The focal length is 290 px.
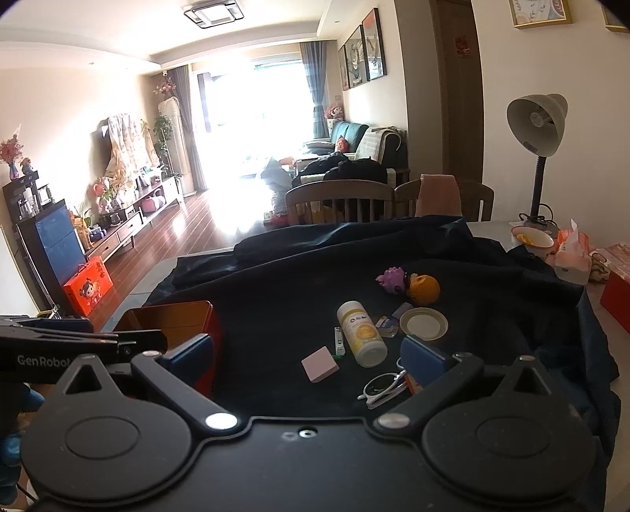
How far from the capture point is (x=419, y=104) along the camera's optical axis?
1.856 m

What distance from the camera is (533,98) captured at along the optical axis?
388 mm

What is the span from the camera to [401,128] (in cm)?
208.0

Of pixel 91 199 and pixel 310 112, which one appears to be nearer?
pixel 91 199

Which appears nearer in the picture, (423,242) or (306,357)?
(306,357)

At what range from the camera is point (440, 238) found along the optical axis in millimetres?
575

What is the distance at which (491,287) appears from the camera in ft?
1.509

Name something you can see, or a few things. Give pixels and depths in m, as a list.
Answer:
- bowl (531, 238): 0.537 m
- desk lamp (537, 130): 0.440 m

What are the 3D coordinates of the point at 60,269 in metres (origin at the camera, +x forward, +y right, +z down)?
(1.660, -1.935, -0.003)

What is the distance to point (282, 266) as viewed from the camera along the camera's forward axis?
0.571m

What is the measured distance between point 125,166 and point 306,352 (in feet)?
12.165

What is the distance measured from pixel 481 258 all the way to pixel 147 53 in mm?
4928

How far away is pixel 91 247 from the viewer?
2.157 metres

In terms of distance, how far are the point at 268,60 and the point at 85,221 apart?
145.82 inches

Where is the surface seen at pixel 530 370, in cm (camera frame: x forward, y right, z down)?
(6.8, 6.8, 3.1)

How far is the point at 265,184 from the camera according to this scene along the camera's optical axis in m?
2.613

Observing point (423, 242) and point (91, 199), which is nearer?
point (423, 242)

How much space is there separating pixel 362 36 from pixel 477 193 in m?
2.430
